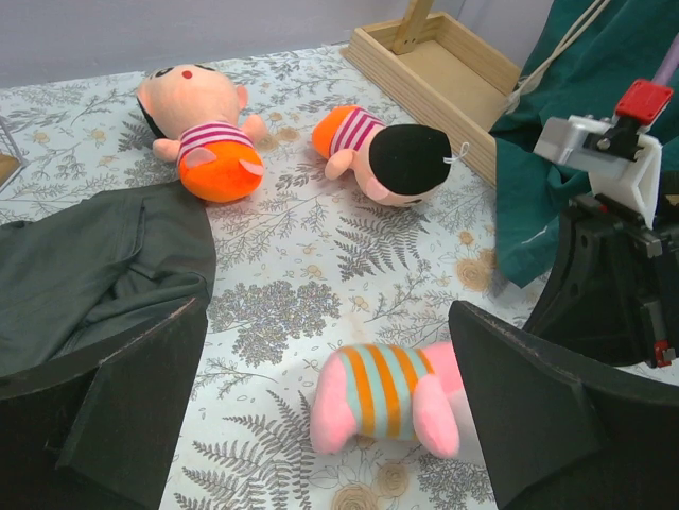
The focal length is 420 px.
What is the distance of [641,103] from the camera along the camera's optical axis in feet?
0.70

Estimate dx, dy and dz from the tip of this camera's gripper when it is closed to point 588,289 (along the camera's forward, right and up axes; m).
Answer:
(0.103, 0.159, -0.001)

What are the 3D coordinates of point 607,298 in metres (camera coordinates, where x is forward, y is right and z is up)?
(0.254, 0.171, -0.024)

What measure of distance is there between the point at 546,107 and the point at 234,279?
0.46 meters

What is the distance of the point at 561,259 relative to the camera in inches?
10.92

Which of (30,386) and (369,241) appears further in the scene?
(369,241)

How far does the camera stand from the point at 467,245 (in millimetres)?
524

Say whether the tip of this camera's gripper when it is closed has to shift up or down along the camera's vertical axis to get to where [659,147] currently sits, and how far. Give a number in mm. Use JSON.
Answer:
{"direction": "up", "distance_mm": 77}

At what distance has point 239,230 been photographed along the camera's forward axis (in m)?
0.46

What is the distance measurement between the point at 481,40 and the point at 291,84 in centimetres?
37.0

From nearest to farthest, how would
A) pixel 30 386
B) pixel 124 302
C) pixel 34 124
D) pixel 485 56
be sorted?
1. pixel 30 386
2. pixel 124 302
3. pixel 34 124
4. pixel 485 56

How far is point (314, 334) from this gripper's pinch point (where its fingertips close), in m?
0.27

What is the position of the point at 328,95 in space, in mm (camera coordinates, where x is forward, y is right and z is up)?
(633, -4, 250)

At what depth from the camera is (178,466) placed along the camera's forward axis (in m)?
0.32

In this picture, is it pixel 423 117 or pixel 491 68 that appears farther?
pixel 491 68

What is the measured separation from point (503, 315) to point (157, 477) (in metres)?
0.44

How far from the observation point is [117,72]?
22.32 inches

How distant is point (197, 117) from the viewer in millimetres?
431

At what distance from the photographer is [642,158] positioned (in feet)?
0.73

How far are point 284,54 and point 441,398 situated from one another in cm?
59.8

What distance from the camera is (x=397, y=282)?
467mm

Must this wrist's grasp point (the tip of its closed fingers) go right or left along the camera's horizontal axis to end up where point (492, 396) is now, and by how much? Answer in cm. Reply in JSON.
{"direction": "right", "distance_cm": 4.5}

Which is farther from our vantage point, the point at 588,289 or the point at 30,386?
the point at 588,289

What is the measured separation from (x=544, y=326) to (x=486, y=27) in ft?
2.49

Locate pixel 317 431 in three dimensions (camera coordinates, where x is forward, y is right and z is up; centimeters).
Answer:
(27.4, -0.9, -11.4)

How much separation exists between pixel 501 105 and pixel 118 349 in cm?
77.1

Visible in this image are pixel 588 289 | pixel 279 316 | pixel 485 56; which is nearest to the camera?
pixel 588 289
